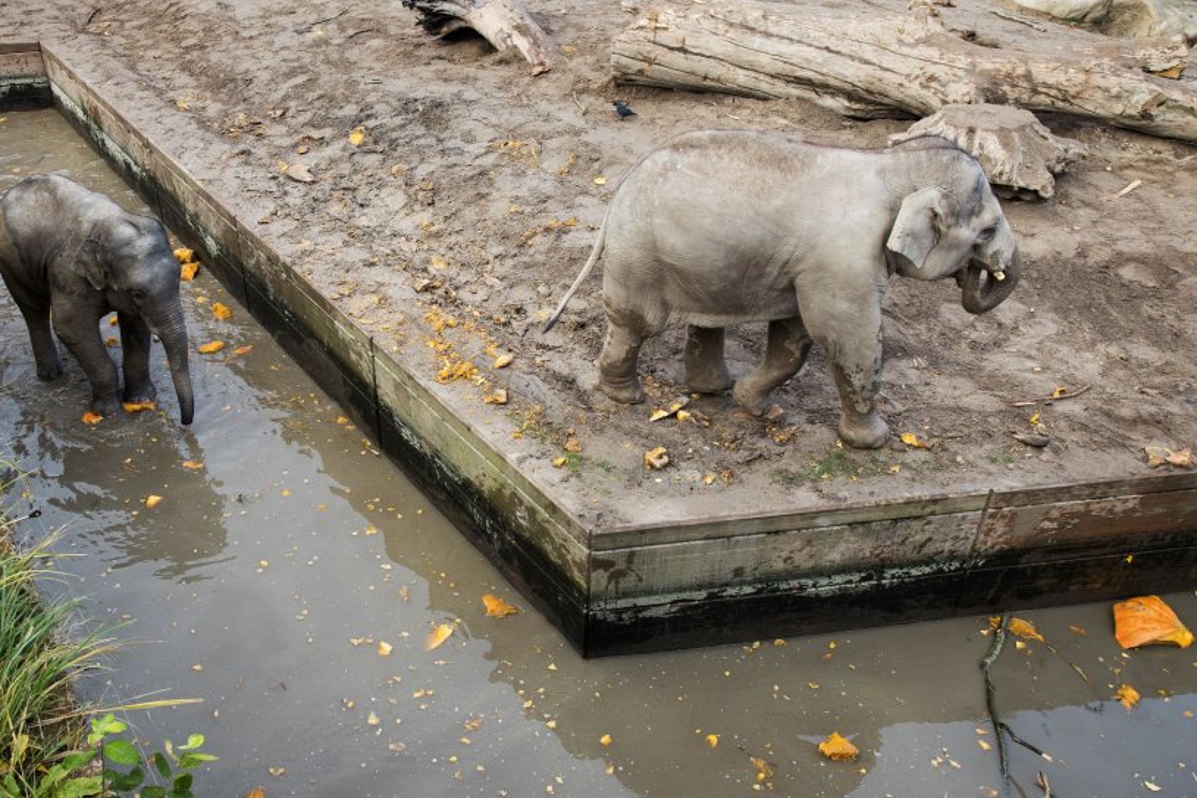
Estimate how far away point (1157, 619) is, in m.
4.480
